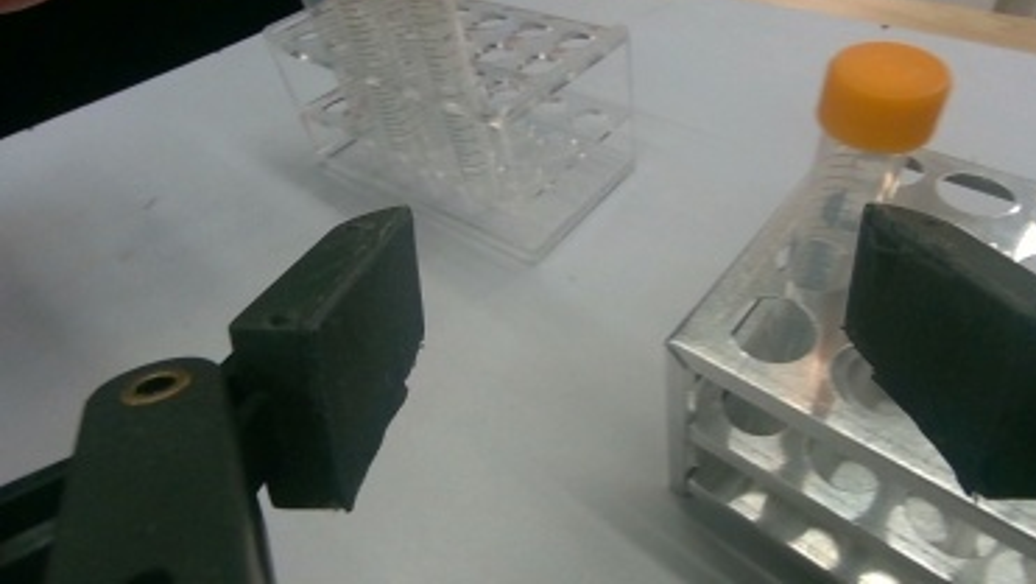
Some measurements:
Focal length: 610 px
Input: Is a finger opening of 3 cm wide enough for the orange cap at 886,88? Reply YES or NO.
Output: YES.
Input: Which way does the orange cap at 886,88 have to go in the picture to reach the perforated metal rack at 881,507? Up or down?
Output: Down.
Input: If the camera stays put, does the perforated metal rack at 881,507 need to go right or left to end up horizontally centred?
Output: Left.
